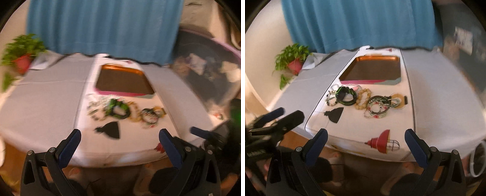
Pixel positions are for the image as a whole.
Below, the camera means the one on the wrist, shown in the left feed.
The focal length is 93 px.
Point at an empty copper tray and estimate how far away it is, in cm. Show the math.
Pixel: (123, 81)
Opposite edges: (97, 79), (149, 83)
Apparent size = √((149 − 97)² + (83 − 79)²) = 52 px
Actual size ≈ 25.5 cm
Depth = focal length × actual size / apparent size = 93 × 25.5 / 52 = 45.6 cm
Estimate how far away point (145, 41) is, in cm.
53.0
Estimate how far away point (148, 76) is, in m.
0.531
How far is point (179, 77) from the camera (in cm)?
63.9
